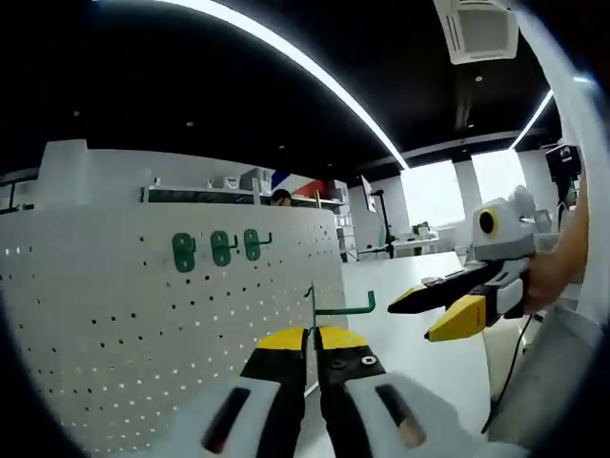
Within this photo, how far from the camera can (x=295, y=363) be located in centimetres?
6.8

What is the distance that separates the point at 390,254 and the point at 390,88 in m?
2.45

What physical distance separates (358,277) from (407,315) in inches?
30.52

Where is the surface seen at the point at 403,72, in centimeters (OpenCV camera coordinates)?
(133.2, -224.9, 190.3)

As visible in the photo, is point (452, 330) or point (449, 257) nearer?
point (452, 330)

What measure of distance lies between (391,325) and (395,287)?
433 millimetres

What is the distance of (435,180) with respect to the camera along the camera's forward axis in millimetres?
4509

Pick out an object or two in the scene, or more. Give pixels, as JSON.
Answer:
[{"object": "flat backing plate", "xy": [313, 310]}, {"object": "white perforated mounting board", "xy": [143, 343]}]

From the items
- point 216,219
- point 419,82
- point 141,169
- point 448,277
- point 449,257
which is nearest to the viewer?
point 448,277

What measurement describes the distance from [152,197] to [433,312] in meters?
2.63

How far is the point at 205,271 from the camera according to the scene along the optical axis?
0.22 metres

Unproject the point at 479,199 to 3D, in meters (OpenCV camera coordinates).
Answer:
(4.496, -0.874, 3.810)

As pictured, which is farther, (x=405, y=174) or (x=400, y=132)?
(x=405, y=174)

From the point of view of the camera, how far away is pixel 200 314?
0.664 ft

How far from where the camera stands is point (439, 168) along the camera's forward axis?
14.512 ft

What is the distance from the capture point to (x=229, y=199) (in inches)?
111.73

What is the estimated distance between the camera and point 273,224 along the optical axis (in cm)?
31.8

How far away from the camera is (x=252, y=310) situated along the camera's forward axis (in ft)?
0.86
